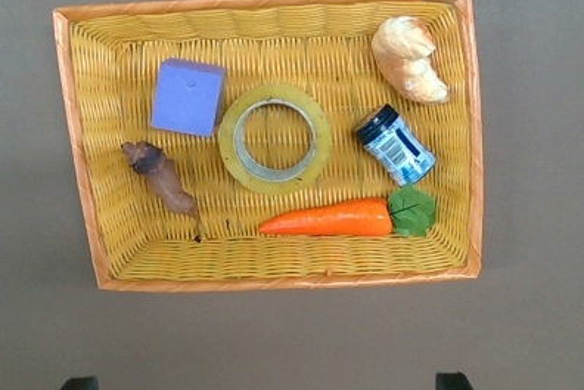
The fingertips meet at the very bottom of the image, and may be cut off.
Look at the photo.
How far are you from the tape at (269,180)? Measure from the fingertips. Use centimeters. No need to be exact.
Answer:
42 centimeters.
